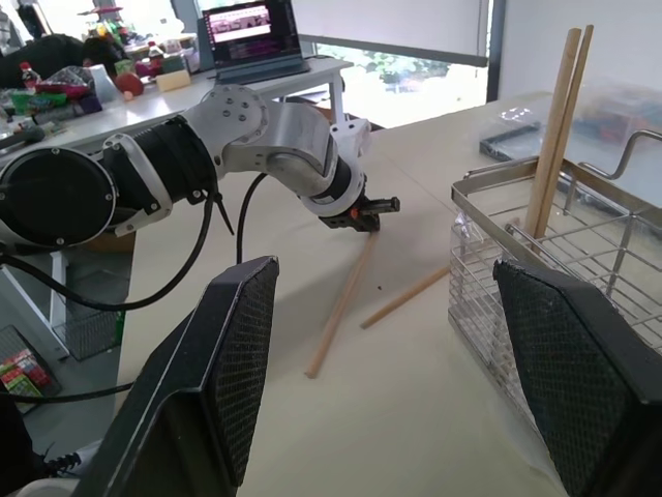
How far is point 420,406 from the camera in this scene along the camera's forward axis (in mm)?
314

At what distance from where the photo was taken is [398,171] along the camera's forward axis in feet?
2.092

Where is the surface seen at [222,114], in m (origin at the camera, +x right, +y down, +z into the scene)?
(-0.080, -0.103, 0.315)

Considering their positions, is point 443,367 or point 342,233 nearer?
point 443,367

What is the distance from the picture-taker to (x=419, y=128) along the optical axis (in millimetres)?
755

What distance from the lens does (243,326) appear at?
0.074 meters

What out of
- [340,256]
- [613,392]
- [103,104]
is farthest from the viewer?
[103,104]

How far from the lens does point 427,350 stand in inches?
14.11

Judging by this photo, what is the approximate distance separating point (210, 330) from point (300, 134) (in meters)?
0.297

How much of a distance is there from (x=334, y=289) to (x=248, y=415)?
365 millimetres

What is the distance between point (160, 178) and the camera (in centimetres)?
29.5

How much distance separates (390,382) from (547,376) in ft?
0.903

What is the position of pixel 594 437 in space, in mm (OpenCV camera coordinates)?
(42, 30, 63)

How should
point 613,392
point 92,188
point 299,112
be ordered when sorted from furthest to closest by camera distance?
point 299,112 > point 92,188 > point 613,392

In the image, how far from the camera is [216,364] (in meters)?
0.062

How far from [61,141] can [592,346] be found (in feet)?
4.508

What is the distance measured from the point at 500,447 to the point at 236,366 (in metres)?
0.278

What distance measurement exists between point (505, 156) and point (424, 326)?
1.173 ft

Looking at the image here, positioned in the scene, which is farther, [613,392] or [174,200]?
[174,200]

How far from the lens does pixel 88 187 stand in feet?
0.846

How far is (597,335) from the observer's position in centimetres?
6.4

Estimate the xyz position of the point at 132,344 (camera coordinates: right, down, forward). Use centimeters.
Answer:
(-19.5, 9.7, 40.9)
